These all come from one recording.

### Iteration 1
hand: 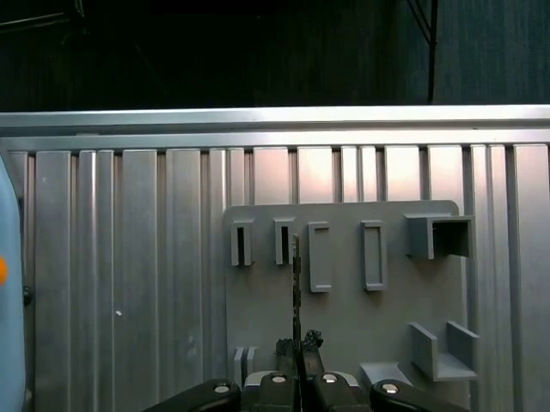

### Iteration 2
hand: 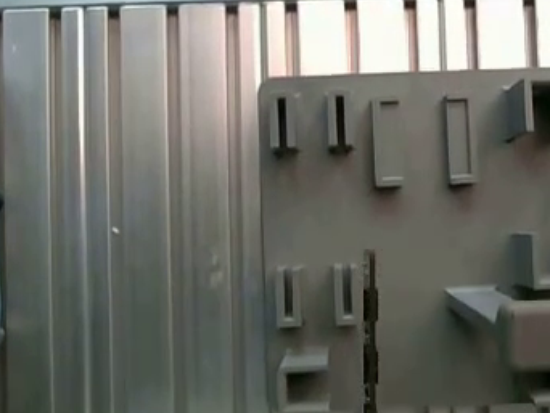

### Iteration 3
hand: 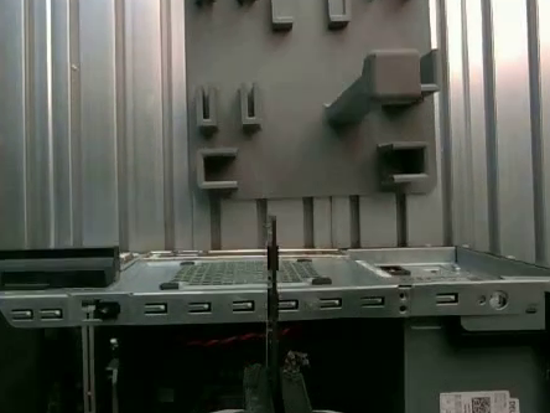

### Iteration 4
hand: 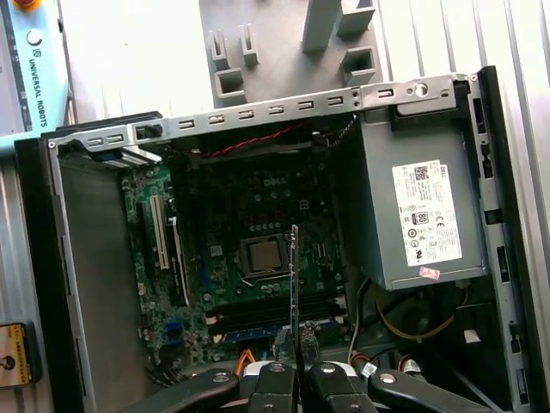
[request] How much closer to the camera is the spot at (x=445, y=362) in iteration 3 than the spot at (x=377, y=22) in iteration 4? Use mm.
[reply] 147 millimeters
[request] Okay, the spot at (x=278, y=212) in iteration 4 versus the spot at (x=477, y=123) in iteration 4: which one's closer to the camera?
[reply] the spot at (x=477, y=123) in iteration 4
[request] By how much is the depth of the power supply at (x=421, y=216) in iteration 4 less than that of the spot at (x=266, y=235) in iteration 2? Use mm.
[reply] 155 millimeters
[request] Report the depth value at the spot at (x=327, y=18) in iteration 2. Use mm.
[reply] approximately 422 millimeters
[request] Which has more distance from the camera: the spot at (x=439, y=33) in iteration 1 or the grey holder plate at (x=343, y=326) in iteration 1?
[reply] the spot at (x=439, y=33) in iteration 1
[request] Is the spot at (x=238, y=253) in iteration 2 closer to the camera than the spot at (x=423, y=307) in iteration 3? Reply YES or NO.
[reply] NO
